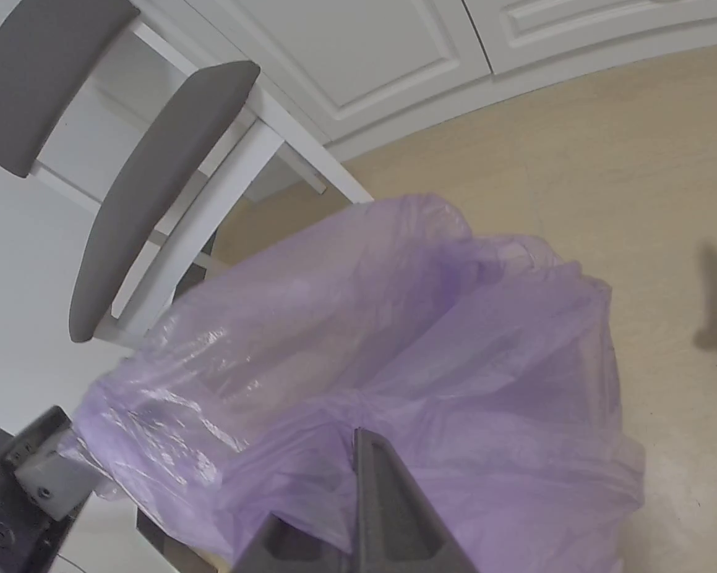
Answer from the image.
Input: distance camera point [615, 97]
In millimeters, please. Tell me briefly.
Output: Looks like 455 mm.
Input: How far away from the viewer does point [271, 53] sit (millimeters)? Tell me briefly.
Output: Roughly 516 mm from the viewpoint.
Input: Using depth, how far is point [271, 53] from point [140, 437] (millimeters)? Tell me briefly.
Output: ~665 mm
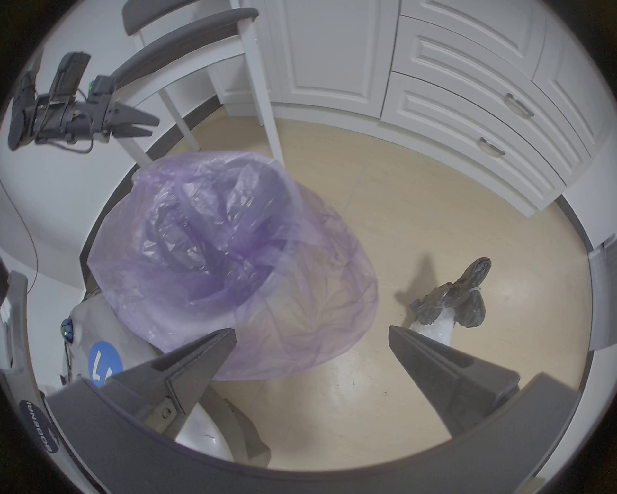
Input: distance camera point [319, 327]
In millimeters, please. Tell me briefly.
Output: Looks like 327 mm.
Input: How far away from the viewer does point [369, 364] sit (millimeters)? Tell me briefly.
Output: Roughly 291 mm from the viewpoint.
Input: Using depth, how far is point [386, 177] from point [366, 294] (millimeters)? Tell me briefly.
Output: ~365 mm
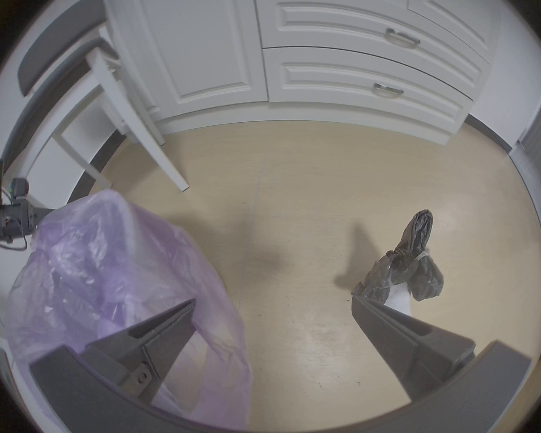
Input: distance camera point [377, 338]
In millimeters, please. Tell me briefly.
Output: Looks like 56 mm.
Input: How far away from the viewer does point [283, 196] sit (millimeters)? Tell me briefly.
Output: Roughly 384 mm from the viewpoint.
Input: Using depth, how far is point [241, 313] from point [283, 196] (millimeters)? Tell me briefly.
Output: ~277 mm
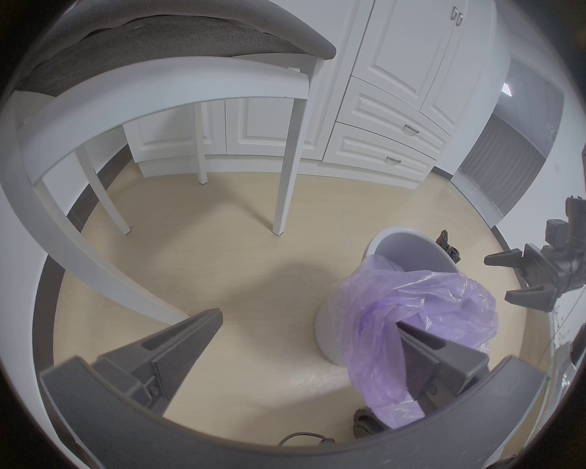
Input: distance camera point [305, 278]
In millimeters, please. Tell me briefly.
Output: Looks like 400 mm.
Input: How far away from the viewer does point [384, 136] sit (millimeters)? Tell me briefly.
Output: Roughly 581 mm from the viewpoint.
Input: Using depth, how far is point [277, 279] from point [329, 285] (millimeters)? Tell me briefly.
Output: ~136 mm
